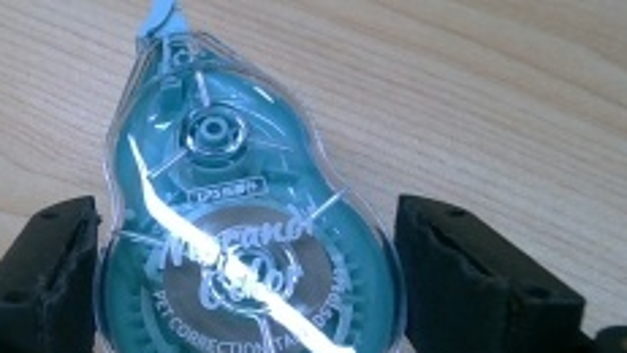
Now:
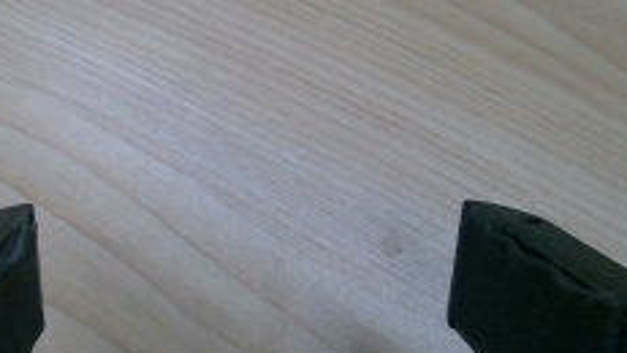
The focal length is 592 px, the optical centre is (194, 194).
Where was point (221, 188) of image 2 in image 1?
hidden
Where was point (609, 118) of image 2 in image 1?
out of view
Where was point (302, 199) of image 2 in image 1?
hidden
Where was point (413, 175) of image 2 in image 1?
hidden
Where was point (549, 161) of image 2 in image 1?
out of view
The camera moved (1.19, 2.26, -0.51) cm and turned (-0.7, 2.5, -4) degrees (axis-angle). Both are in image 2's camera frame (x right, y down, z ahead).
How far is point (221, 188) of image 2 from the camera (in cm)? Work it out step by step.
In image 1: hidden, so can't triangulate
Depth by eye ≈ 13.9 cm
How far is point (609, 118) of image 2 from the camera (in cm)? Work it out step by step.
In image 1: out of view, so can't triangulate
Depth by eye ≈ 14.4 cm
